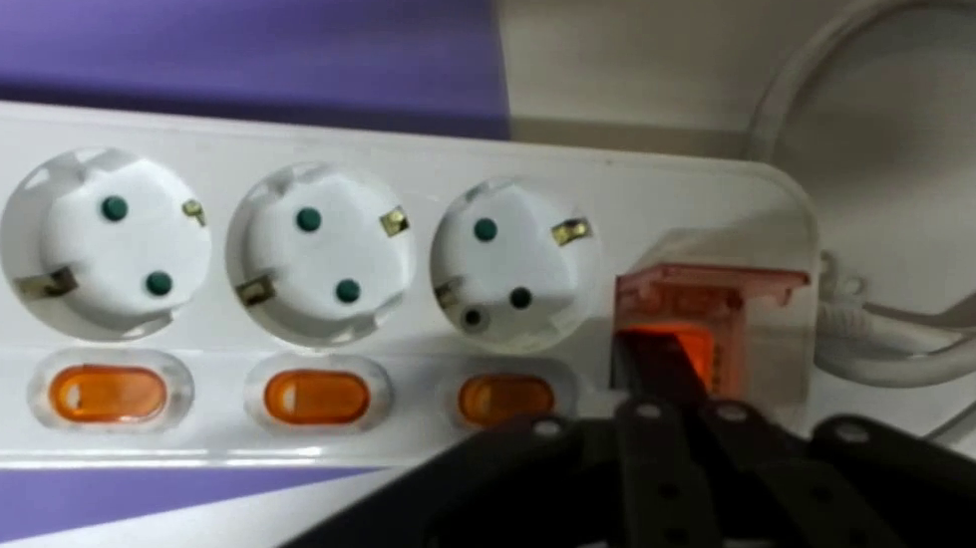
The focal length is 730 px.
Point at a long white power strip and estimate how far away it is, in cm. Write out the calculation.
Location: (188, 260)
Edges: (347, 131), (347, 463)
Size in the image = 463 - 131 = 332 px
Real size ≈ 7.3 cm
Depth = focal length * real size / size in the image = 730 * 7.3 / 332 = 16.1 cm
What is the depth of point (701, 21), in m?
0.210
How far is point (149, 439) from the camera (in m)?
0.155
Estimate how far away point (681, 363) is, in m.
0.150
